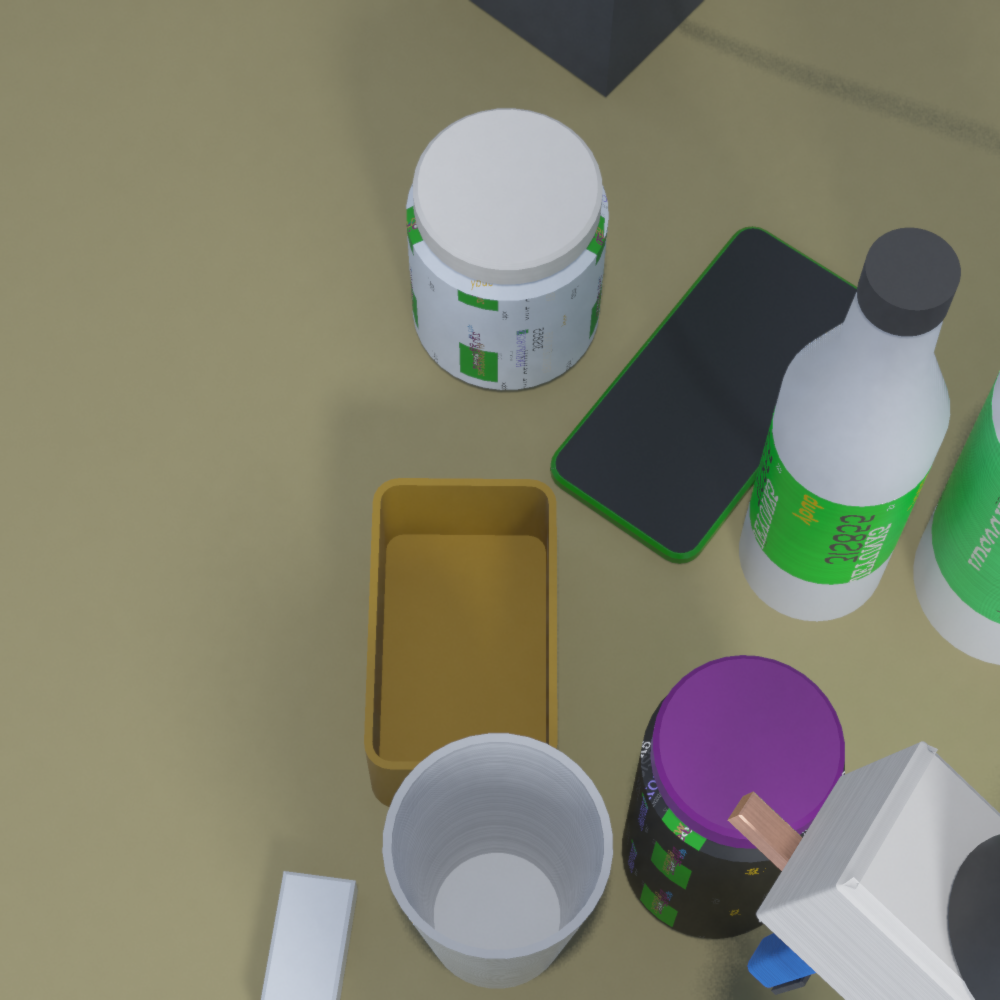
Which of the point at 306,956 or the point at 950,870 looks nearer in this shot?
the point at 950,870

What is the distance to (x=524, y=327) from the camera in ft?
2.79

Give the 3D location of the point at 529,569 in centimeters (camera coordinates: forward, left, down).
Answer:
(86.8, -1.2, 2.8)

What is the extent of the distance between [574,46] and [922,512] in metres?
0.26

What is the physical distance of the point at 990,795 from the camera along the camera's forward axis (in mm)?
833

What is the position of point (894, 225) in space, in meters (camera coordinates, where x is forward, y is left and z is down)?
(0.939, -0.175, -0.122)

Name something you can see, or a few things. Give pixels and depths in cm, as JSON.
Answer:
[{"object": "phone", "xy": [701, 397], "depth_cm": 89.5}, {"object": "jar", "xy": [704, 777], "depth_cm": 69.0}]

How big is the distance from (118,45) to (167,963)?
1.396 ft

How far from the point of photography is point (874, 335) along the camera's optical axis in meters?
0.68

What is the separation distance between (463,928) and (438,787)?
8.8 cm

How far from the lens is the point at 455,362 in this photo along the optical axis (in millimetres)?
889

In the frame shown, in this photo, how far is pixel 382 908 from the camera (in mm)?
814

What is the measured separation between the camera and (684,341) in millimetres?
906

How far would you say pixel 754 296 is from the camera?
91.5cm

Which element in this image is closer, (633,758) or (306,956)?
(306,956)

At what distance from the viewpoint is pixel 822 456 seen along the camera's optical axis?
736mm

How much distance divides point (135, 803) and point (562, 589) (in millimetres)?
191

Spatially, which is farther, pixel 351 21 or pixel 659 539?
pixel 351 21
